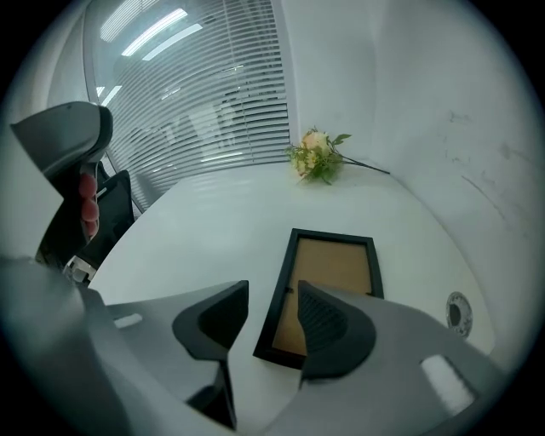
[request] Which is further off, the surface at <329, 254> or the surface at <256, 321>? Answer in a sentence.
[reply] Comparing the surface at <256, 321> and the surface at <329, 254>, the more distant object is the surface at <329, 254>.
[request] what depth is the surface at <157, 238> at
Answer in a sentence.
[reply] The depth at the surface at <157, 238> is 23.8 cm.
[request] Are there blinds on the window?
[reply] Yes, the window has horizontal blinds.
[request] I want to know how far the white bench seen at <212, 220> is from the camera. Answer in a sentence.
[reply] The range from the camera to the white bench seen at <212, 220> is 25.5 cm.
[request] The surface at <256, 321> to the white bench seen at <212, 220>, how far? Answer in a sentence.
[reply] As the crow flies, the surface at <256, 321> to the white bench seen at <212, 220> is 20.5 cm.
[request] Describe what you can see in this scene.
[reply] A gripper with two dark fingertips reaches over a white table, where a black rectangular frame with a brown panel is lying. Pale flowers with green leaves rest near the far edge of the table. Behind the table are white walls and a window with horizontal blinds, and some fingers holding a dark and grey object show at the left.
